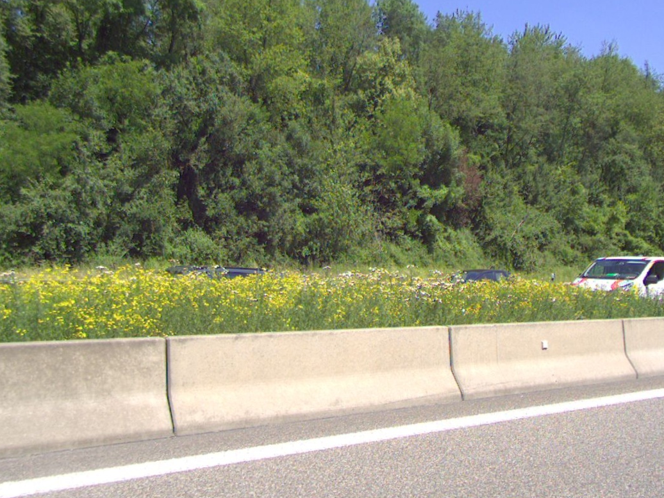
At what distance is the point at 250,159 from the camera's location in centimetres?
3689

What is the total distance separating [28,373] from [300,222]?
3256 centimetres

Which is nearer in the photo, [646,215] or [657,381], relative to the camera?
[657,381]

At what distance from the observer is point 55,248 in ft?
96.3

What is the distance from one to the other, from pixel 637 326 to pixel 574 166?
63236mm

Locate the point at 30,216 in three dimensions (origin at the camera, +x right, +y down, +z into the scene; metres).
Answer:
(-14.18, -1.46, 28.60)

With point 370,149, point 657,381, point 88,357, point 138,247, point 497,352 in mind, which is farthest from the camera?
point 370,149

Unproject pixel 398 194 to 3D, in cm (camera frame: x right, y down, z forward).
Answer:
(471, -377, 4644)

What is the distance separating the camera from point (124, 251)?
3155cm

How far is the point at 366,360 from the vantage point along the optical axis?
683 centimetres

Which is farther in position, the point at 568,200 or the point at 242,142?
the point at 568,200

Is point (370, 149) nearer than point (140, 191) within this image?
No

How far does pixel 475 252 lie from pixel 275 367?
43201 mm

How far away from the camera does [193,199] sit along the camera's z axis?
37.6 meters

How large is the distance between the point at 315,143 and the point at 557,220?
2760 cm

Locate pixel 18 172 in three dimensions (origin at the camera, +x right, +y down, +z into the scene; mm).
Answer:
(-15166, -3563, 29434)

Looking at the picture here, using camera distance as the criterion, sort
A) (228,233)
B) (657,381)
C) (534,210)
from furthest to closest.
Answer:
1. (534,210)
2. (228,233)
3. (657,381)

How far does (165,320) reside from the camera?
20.1 feet

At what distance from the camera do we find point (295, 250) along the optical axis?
38.3m

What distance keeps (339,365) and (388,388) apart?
60cm

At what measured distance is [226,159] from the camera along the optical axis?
3717cm

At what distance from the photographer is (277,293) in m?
6.81

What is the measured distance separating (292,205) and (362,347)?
31.1 m
